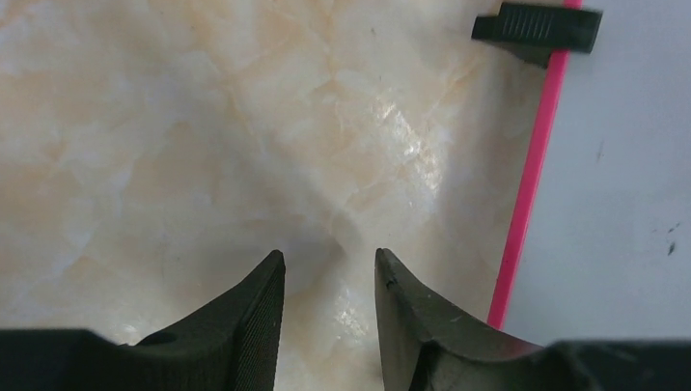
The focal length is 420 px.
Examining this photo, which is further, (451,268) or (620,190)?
(451,268)

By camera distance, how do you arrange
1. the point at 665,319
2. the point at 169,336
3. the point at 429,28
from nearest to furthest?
the point at 169,336
the point at 665,319
the point at 429,28

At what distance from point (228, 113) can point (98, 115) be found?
0.133 ft

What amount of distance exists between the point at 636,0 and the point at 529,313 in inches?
4.40

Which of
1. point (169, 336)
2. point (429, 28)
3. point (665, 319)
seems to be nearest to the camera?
point (169, 336)

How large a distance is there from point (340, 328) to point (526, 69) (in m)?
0.131

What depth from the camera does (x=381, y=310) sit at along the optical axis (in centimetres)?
12.3

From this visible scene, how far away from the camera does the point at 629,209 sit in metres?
0.141

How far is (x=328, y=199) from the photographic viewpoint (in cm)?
15.7

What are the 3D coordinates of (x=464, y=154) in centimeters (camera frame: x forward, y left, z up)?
(17.3, -4.8, 1.6)

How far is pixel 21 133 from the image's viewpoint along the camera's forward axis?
0.409 feet

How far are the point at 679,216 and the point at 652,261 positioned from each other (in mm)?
16

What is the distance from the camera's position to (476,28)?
0.501 ft

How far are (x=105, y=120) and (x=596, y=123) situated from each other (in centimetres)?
16.4

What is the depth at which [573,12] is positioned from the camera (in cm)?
13.6

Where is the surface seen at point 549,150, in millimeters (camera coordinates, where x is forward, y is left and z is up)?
(151, -72, 16)

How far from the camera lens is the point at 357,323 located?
0.166 meters

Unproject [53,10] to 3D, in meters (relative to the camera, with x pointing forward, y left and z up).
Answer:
(0.125, 0.090, 0.057)

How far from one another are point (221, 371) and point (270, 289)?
47 mm

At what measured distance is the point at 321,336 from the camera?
0.161 meters

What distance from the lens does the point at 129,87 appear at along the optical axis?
0.436ft

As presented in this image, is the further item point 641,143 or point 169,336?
point 641,143
